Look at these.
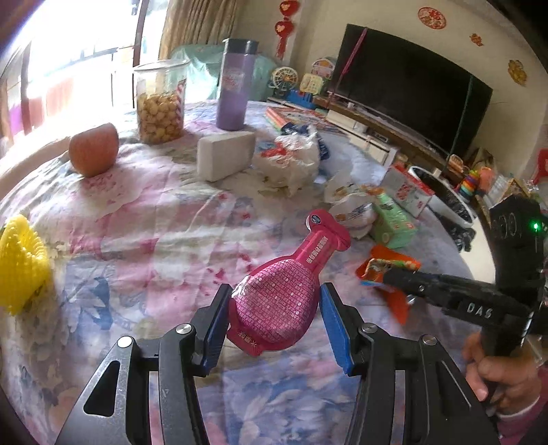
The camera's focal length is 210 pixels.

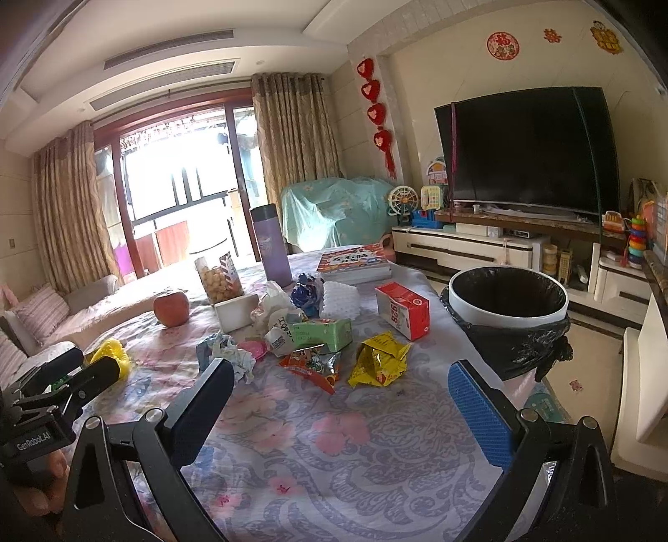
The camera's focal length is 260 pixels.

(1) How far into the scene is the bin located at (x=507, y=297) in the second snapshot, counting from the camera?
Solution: 0.379 meters
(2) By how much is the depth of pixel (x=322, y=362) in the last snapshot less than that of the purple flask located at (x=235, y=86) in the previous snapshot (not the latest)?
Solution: 0.061 meters
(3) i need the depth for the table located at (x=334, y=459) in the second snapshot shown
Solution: 0.167 meters
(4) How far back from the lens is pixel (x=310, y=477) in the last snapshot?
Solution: 0.153 meters
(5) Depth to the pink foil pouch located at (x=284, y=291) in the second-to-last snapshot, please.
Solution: 0.109 meters
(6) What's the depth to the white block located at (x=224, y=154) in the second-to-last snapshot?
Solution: 0.247 meters
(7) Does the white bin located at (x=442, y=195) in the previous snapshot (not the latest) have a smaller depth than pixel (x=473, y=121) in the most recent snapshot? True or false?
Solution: true
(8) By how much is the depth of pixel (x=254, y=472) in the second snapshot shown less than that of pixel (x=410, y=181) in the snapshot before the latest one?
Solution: 0.130 meters
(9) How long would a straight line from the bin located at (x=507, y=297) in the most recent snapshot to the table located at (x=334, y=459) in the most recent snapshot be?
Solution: 0.381 meters
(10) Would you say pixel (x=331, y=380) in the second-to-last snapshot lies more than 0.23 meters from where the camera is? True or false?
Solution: false
